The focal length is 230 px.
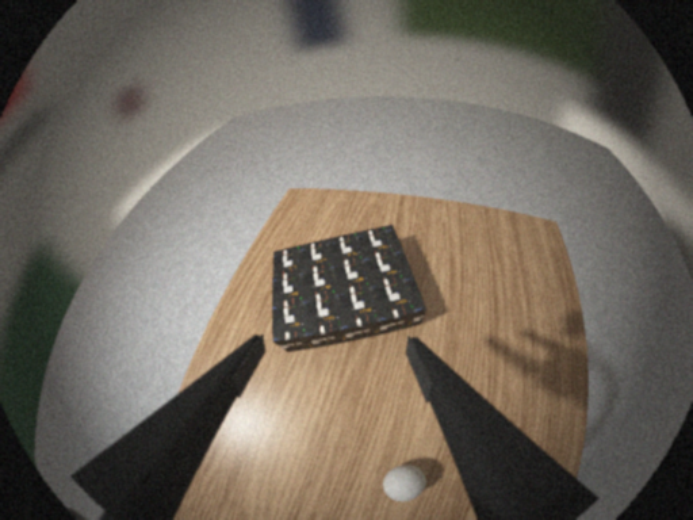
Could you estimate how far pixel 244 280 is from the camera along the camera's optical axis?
0.477m

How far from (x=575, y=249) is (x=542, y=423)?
180.2 centimetres

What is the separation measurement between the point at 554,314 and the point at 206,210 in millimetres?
2685

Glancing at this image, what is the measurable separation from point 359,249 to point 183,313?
1619mm

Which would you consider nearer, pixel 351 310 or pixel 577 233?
pixel 351 310

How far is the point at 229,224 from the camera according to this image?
1888 mm

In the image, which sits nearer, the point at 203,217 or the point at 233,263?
the point at 233,263

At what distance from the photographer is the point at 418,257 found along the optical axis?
44.6 cm

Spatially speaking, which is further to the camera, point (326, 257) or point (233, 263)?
point (233, 263)

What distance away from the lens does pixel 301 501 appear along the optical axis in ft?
0.689

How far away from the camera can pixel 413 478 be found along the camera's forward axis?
188 mm

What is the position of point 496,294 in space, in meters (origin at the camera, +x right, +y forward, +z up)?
(0.280, 0.370, -0.065)

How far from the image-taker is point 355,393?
1.035 feet

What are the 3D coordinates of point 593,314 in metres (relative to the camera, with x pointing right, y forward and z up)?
(1.645, 0.883, -0.365)

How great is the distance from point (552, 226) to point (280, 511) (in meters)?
0.835

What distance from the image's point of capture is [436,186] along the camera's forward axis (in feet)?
5.830

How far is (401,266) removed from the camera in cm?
36.6
